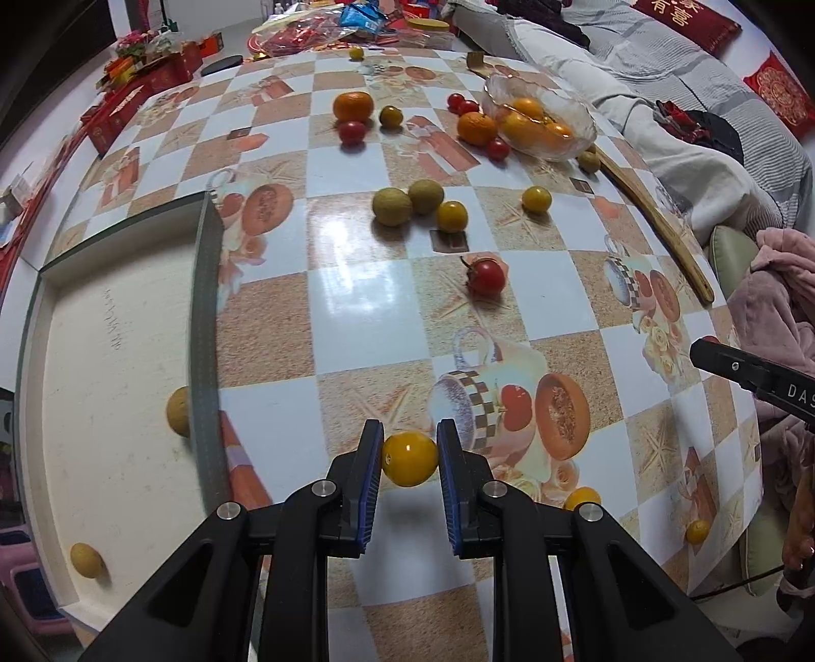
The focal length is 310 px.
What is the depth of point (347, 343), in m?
0.17
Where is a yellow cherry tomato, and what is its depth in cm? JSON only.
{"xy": [410, 459], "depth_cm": 10.8}
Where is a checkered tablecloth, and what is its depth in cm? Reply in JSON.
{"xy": [357, 285], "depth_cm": 18.5}
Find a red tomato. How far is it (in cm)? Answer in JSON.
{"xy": [487, 276], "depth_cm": 17.7}
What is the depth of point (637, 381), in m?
0.19
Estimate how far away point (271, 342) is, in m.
0.17
